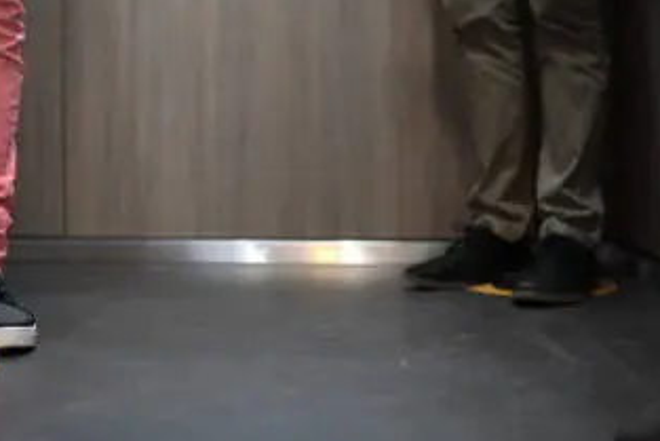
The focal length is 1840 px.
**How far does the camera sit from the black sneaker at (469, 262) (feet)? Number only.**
11.2

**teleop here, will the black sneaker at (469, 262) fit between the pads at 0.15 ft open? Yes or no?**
No.

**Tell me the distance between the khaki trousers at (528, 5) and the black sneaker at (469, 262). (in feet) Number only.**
1.6

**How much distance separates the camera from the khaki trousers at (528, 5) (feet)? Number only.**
11.4

